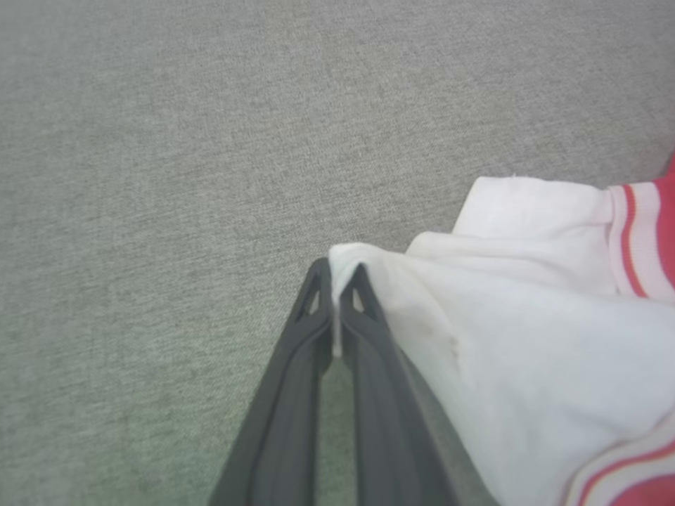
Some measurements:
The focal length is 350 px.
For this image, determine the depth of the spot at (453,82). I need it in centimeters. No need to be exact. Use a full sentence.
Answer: Looking through the camera, the spot at (453,82) is about 16 centimetres away.
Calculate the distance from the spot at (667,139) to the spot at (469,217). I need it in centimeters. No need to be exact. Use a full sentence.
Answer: distance from the spot at (667,139) to the spot at (469,217) is roughly 11 centimetres
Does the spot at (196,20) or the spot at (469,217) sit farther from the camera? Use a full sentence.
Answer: When the spot at (196,20) and the spot at (469,217) are compared by camera distance, the farther is the spot at (196,20).
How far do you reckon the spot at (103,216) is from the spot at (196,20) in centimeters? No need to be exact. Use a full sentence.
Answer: Measured point to point, the spot at (103,216) and the spot at (196,20) are 14 centimetres apart.
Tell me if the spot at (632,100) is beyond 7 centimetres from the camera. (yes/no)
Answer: Yes.
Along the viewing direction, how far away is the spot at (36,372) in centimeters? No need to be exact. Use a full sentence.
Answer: From the lens, the spot at (36,372) is about 12 centimetres away.
